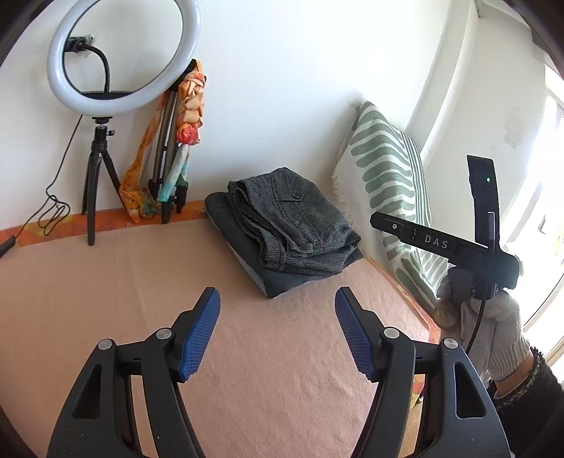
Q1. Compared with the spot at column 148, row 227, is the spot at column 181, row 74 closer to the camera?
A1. yes

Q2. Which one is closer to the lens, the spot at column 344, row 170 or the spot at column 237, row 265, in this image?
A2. spot at column 237, row 265

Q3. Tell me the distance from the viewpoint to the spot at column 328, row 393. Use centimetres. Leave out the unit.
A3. 24.1

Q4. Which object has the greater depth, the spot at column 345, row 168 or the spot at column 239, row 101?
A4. spot at column 345, row 168

